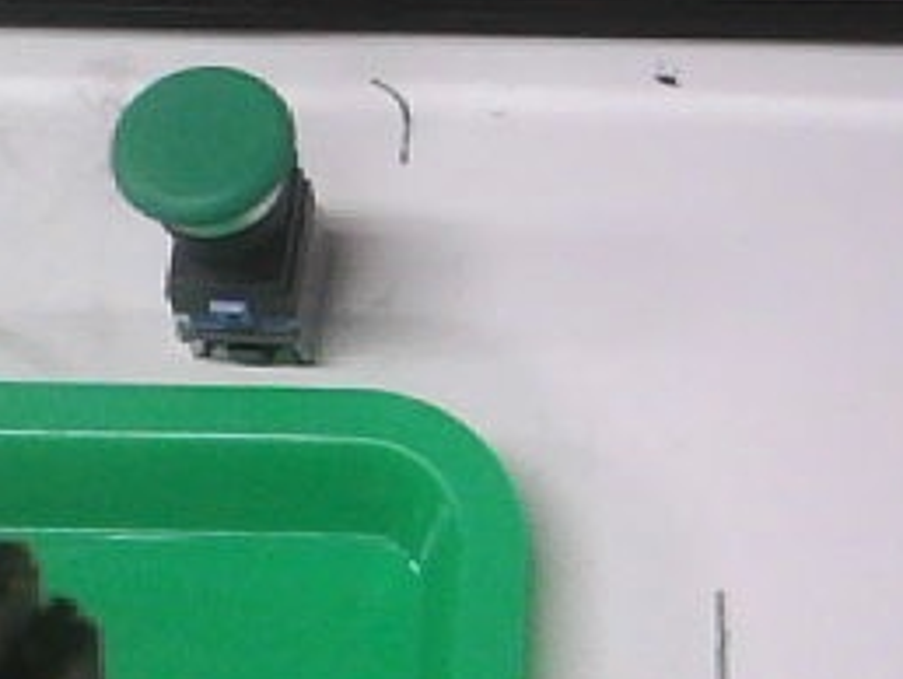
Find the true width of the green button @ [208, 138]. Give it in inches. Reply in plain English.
From the image, the width of the green button @ [208, 138] is estimated at 1.5 in.
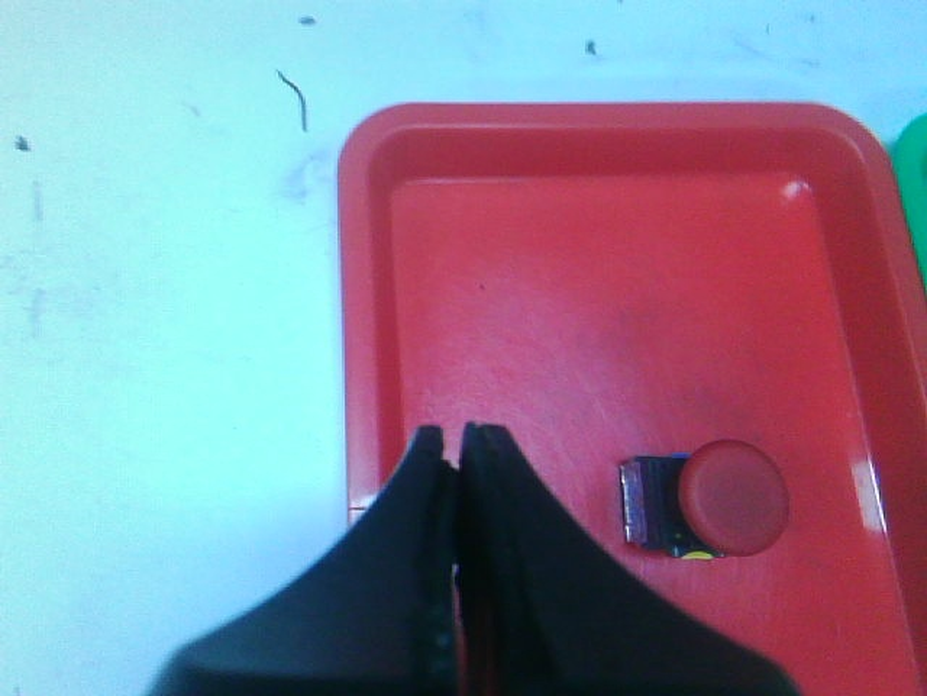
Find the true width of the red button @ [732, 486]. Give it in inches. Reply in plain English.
From the image, the width of the red button @ [732, 486] is estimated at 1.4 in.
